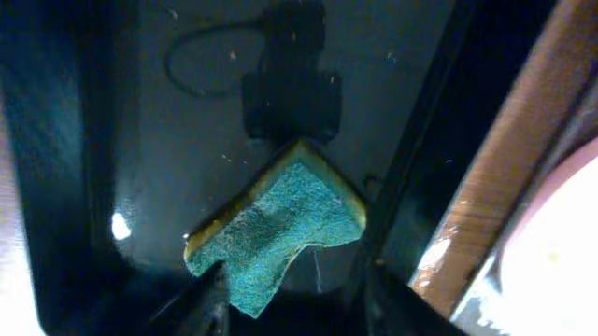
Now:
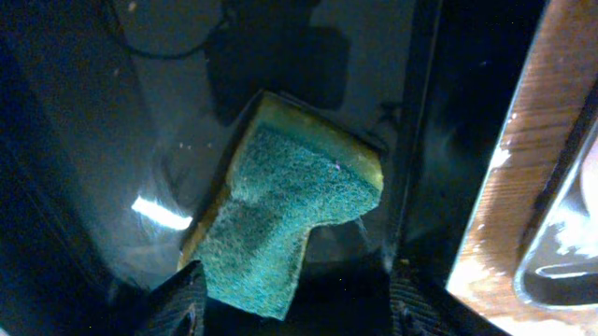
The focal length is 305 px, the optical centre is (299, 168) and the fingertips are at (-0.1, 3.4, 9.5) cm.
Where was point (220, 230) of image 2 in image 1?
[235, 229]
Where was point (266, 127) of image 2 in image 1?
[301, 161]
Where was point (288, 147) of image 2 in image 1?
[311, 179]
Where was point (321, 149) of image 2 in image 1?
[332, 187]
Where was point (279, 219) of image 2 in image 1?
[286, 230]
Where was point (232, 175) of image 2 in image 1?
[259, 189]
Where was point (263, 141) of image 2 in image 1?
[295, 170]
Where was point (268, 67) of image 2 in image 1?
[302, 118]
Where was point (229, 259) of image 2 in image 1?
[234, 254]
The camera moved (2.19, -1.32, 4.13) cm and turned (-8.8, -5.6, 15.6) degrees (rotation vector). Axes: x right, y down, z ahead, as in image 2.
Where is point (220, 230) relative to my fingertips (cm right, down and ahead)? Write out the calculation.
Same point in image 1: (235, 229)
Lens distortion: small
With the camera's turn undone = (235, 229) rotated by (8.8, 5.6, -15.6) degrees = (278, 192)
Disparity in x = 278 - 220 = 58 px
Pixels from centre = 278 - 299 = -21 px
Depth = (focal length * move right - pixels from centre * move ahead) / disparity = (305 * 2.19 - (-21) * 4.13) / 58 = (667.95 - (-86.73)) / 58 = 754.68 / 58 = 13.0 cm
Right of the camera = (x - centre x) * depth / focal length = (220 - 299) * 13.0 / 305 = -3.4 cm
Down from the camera = (y - centre y) * depth / focal length = (230 - 168) * 13.0 / 305 = 2.6 cm
Offset = (right, down, depth) - fingertips = (-3.4, 2.6, 13.0) - (-0.1, 3.4, 9.5) = (-3.3, -0.8, 3.5) cm
Would the fingertips close on that exact spot? no
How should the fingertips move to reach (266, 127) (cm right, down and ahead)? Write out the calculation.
Same point in image 1: (301, 161)
Lens distortion: small
With the camera's turn undone = (301, 161) rotated by (8.8, 5.6, -15.6) degrees = (322, 110)
Disparity in x = 322 - 266 = 56 px
Pixels from centre = 322 - 299 = 23 px
Depth = (focal length * move right - pixels from centre * move ahead) / disparity = (305 * 2.19 - 23 * 4.13) / 56 = (667.95 - 94.99) / 56 = 572.96 / 56 = 10.2 cm
Right of the camera = (x - centre x) * depth / focal length = (266 - 299) * 10.2 / 305 = -1.1 cm
Down from the camera = (y - centre y) * depth / focal length = (127 - 168) * 10.2 / 305 = -1.4 cm
Offset = (right, down, depth) - fingertips = (-1.1, -1.4, 10.2) - (-0.1, 3.4, 9.5) = (-1.0, -4.8, 0.7) cm
Would the fingertips close on that exact spot? no
